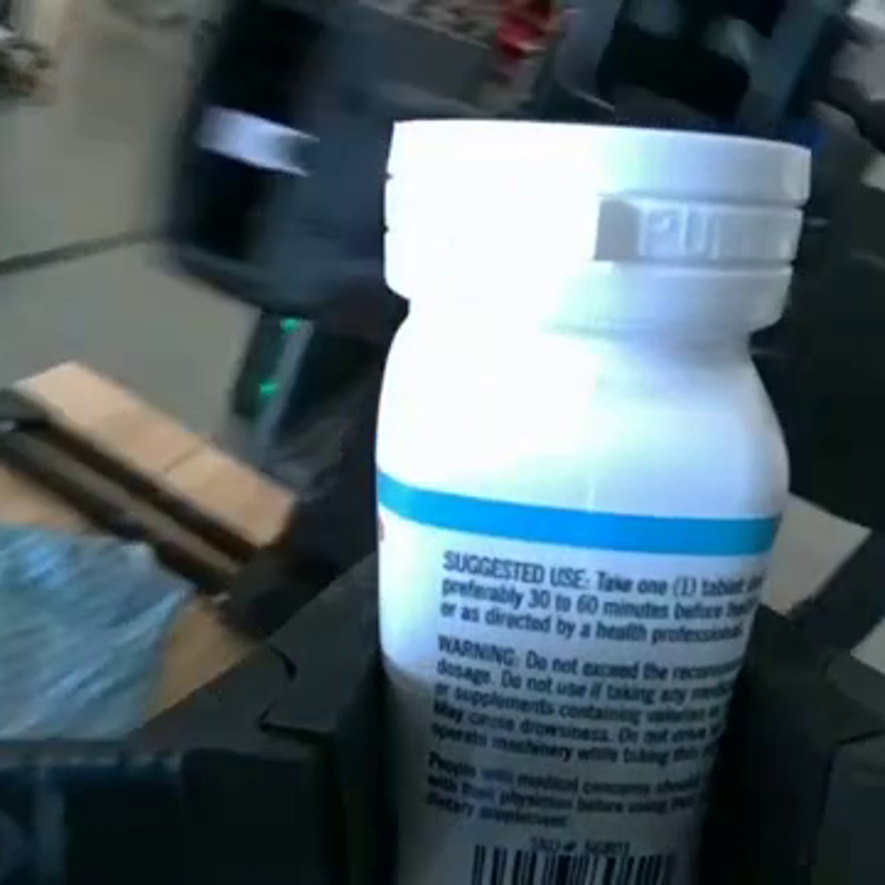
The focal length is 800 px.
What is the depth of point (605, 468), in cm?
6.4
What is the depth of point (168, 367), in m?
2.52
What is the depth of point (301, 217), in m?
0.17
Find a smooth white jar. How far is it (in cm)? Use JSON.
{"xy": [591, 242], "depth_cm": 6.0}
